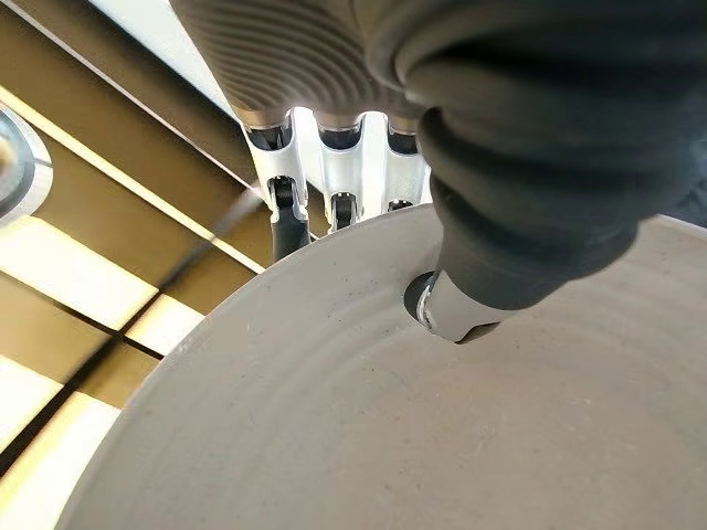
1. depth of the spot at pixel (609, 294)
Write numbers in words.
Eleven centimetres.
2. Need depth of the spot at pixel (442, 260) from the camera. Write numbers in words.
Eight centimetres.
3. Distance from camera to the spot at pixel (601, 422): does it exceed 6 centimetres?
Yes.
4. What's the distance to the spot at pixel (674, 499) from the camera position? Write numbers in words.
Ten centimetres.
